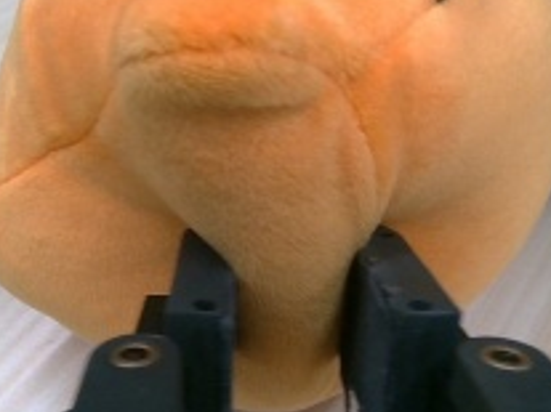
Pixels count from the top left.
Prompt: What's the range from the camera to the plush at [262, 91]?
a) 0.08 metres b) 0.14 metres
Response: a

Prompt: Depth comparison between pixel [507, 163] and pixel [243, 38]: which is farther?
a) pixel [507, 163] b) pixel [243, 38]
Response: a

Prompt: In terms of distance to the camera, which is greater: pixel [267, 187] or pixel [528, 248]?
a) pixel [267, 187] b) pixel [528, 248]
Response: b

